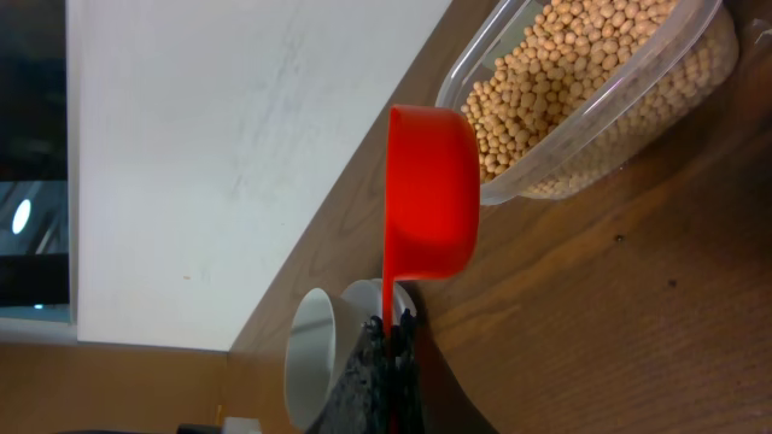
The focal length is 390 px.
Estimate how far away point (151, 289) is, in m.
0.816
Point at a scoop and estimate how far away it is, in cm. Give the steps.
Location: (432, 170)
Opposite edges: (385, 219), (477, 222)
Span in pixels = √((477 − 385)² + (222 − 219)²) = 92 px
Physical span ≈ 2.4 cm
Distance = focal length × physical span / span in pixels = 390 × 2.4 / 92 = 10.2 cm
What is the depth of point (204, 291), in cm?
84.4
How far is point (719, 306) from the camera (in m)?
0.172
